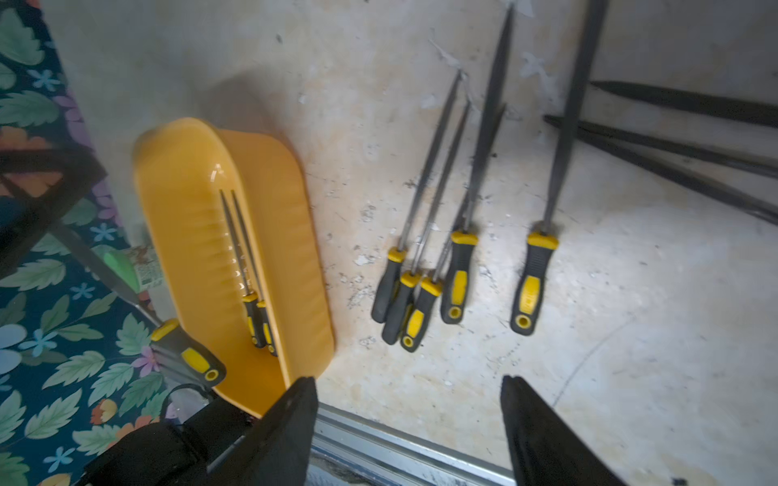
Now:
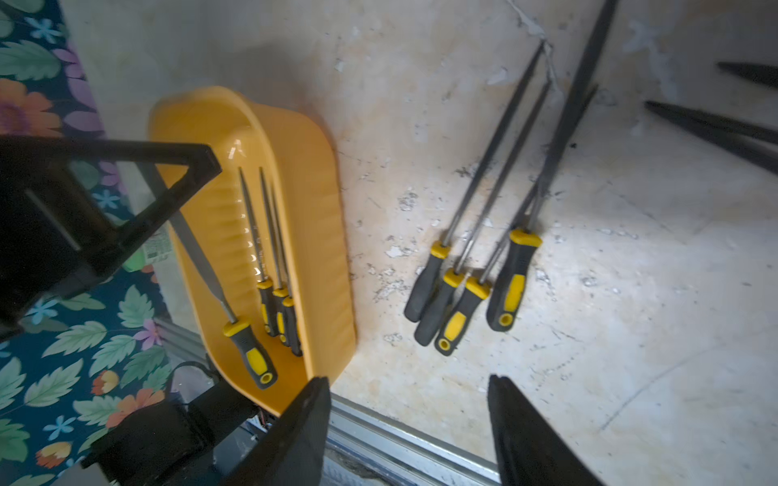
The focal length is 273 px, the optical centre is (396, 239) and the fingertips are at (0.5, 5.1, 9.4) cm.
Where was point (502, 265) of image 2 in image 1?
[449, 263]
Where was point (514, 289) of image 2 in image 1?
[459, 284]
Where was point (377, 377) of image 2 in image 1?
[357, 381]
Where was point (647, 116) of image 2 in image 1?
[547, 128]
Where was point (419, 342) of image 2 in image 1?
[387, 341]
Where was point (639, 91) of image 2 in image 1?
[537, 107]
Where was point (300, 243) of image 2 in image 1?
[269, 254]
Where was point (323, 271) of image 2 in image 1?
[292, 276]
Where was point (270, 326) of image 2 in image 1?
[256, 337]
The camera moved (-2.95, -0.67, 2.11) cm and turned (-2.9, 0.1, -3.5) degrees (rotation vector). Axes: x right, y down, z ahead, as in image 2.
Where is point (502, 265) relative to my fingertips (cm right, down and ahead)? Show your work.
Match in image 1: (449, 263)
Lens distortion: small
Without the rotation = (449, 263) rotated by (2.9, -0.1, 3.5) degrees = (447, 252)
Disparity in x = 447 − 502 = -55 px
Pixels from centre = 447 − 396 = 51 px
Depth = (focal length × move right − pixels from centre × move ahead) / disparity = (273 × (-2.95) − 51 × 2.11) / (-55) = (-805.35 − 107.61) / (-55) = -912.96 / (-55) = 16.6 cm
Right of the camera = (x − centre x) × depth / focal length = (502 − 396) × 16.6 / 273 = 6.4 cm
Down from the camera = (y − centre y) × depth / focal length = (265 − 239) × 16.6 / 273 = 1.6 cm
Offset = (right, down, depth) − fingertips = (6.4, 1.6, 16.6) − (0.5, 5.1, 9.4) = (5.9, -3.5, 7.2) cm
If I closed now, would that point be between the fingertips? no
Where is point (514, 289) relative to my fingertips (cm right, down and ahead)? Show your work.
Match in image 1: (459, 284)
Lens distortion: small
Without the rotation = (459, 284) rotated by (2.9, -0.1, 3.5) degrees = (456, 274)
Disparity in x = 456 − 514 = -58 px
Pixels from centre = 456 − 396 = 60 px
Depth = (focal length × move right − pixels from centre × move ahead) / disparity = (273 × (-2.95) − 60 × 2.11) / (-58) = (-805.35 − 126.6) / (-58) = -931.95 / (-58) = 16.1 cm
Right of the camera ≈ 7.0 cm
Down from the camera ≈ 2.8 cm
Offset = (right, down, depth) − fingertips = (7.0, 2.8, 16.1) − (0.5, 5.1, 9.4) = (6.5, -2.3, 6.7) cm
If I closed now, would that point be between the fingertips? no
